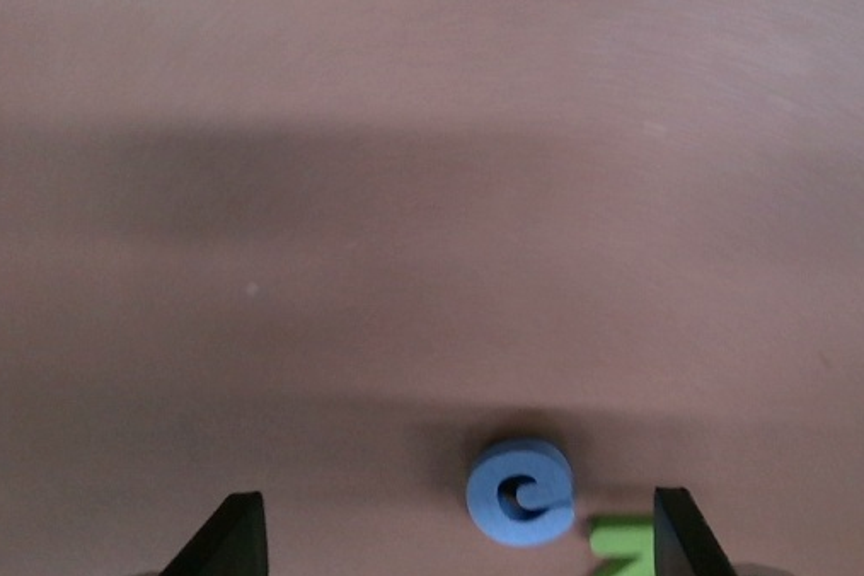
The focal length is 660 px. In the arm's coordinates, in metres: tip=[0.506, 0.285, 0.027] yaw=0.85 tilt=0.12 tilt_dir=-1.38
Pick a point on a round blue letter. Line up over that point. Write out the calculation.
Round blue letter: at (520, 491)
Spot straight below the gripper: (473, 440)
Gap right in the image ≈ 0.014 m
Gap up in the image ≈ -0.013 m
Image right, in the arm's axes = (cos(yaw), sin(yaw)) = (cos(0.85), sin(0.85)) = (0.660, 0.751)
Image up, in the arm's axes = (-sin(yaw), cos(yaw)) = (-0.751, 0.660)
Move = gap right × image right + gap up × image up = 0.014 × (0.660, 0.751) + (-0.013) × (-0.751, 0.660) = (0.019, 0.002) m
Goal = tip + move = (0.506, 0.285) + (0.019, 0.002) = (0.525, 0.287) m
Distance to move = √(0.019² + 0.002²) = 0.019 m
Lined up to begin with (within 0.02 m)? 0.019 < 0.02, so yes
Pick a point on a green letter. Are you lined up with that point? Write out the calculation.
Green letter: at (619, 568)
Spot straight below the gripper: (473, 440)
Gap right in the image ≈ 0.044 m
Gap up in the image ≈ -0.039 m
Image right, in the arm's axes = (cos(yaw), sin(yaw)) = (cos(0.85), sin(0.85)) = (0.660, 0.751)
Image up, in the arm's axes = (-sin(yaw), cos(yaw)) = (-0.751, 0.660)
Move = gap right × image right + gap up × image up = 0.044 × (0.660, 0.751) + (-0.039) × (-0.751, 0.660) = (0.058, 0.007) m
Goal = tip + move = (0.506, 0.285) + (0.058, 0.007) = (0.564, 0.292) m
Distance to move = √(0.058² + 0.007²) = 0.058 m
Lined up (within 0.02 m)? 0.058 ≥ 0.02, so no
